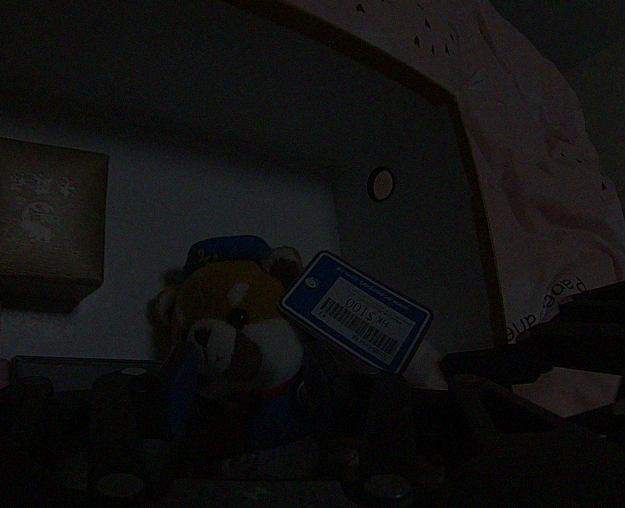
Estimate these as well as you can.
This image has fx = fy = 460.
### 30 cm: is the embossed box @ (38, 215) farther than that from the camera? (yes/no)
No.

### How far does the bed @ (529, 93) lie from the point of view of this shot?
Around 71.6 cm.

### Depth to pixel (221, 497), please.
Around 5.8 cm.

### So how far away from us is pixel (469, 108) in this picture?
Around 50.0 cm.

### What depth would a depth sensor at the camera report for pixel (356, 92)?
Around 20.5 cm.

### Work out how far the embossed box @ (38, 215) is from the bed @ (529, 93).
Around 80.6 cm.

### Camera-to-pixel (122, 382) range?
Around 8.9 cm.

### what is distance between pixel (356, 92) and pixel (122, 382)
Around 16.8 cm.

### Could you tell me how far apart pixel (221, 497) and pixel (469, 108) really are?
Around 52.7 cm.

